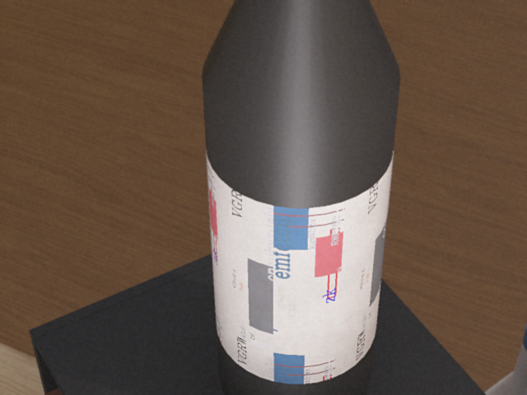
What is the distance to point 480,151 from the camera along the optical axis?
2.359m

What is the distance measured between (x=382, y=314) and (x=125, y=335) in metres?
0.135

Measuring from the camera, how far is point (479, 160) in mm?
2338

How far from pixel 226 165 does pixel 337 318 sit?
0.301ft

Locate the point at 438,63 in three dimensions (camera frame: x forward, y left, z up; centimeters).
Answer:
(259.0, -41.8, 31.9)

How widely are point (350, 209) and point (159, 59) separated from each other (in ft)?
7.330

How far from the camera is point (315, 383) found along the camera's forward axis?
0.490 m

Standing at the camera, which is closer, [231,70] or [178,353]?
[231,70]

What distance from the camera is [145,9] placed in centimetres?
276.8

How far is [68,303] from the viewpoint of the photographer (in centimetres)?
205.1

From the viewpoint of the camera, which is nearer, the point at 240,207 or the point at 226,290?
the point at 240,207

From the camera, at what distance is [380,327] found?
1.850 ft

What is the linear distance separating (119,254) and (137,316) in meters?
1.587

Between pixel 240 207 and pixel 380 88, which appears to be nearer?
pixel 380 88

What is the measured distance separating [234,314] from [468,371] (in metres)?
1.522

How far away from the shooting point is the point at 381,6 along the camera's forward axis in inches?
108.97

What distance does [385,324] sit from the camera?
0.565m

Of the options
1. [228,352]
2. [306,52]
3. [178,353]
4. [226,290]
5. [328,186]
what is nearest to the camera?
[306,52]

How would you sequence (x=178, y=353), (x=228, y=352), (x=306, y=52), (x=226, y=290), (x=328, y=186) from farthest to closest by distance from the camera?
(x=178, y=353) → (x=228, y=352) → (x=226, y=290) → (x=328, y=186) → (x=306, y=52)

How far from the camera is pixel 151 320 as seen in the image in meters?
0.569

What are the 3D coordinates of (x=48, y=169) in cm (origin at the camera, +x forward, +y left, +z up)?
(232.6, 46.0, 5.9)

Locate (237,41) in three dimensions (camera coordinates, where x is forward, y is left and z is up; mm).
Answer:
(389, 9, 56)

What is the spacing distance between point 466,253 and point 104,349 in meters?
1.653
